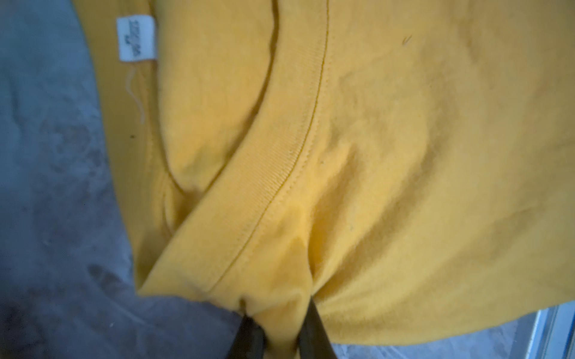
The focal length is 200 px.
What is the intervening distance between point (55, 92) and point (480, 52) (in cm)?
18.3

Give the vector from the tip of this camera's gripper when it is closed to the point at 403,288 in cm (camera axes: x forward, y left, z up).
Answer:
(0.0, -5.6, 0.4)

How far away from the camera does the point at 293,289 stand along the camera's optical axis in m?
0.07

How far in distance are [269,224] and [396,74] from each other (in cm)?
8.3

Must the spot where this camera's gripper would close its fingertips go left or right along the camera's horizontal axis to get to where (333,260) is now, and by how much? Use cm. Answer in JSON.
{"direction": "right", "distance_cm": 2.0}

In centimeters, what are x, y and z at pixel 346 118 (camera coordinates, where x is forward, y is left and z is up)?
(8.3, -2.5, 2.5)

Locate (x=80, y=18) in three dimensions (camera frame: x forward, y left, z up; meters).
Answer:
(0.072, 0.073, 0.056)

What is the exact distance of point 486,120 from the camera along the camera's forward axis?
99mm

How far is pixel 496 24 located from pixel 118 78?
6.58 inches

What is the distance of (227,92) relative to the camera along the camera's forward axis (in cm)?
7.1

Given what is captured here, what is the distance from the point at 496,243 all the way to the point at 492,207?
0.02m

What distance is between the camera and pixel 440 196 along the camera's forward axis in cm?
9.2

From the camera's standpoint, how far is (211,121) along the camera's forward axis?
0.07 metres

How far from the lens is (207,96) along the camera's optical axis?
0.07 m

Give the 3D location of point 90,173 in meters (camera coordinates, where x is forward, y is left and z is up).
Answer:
(0.078, 0.075, 0.004)

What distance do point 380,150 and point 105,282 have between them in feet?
0.41

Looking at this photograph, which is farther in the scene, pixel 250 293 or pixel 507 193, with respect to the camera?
pixel 507 193

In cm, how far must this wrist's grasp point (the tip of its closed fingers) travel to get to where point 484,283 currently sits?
10.8

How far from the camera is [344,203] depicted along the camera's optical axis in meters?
0.08

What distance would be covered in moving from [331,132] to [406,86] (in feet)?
0.14

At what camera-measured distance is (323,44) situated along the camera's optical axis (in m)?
0.08

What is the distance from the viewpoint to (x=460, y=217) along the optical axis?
9.7 centimetres

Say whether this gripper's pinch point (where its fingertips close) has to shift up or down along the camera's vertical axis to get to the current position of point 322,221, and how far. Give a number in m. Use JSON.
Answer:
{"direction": "up", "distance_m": 0.036}

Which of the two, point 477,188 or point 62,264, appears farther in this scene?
point 477,188

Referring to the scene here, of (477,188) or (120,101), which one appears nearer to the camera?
(120,101)
